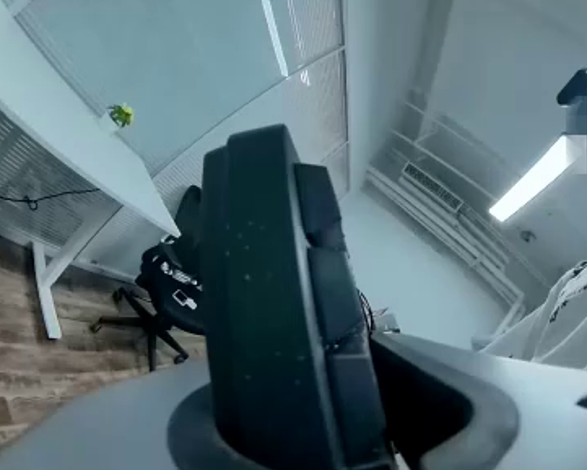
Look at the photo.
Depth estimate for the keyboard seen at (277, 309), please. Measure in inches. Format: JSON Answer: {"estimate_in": 2.4}
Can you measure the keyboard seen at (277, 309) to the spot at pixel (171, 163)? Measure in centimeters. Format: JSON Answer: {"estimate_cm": 154.9}
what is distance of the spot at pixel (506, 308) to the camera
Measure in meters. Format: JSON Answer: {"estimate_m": 2.552}
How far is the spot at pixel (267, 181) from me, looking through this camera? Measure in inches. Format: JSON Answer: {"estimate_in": 2.9}
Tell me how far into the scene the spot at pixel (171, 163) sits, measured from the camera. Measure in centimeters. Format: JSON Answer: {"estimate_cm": 136.5}
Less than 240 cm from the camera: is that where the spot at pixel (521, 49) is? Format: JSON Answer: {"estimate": true}
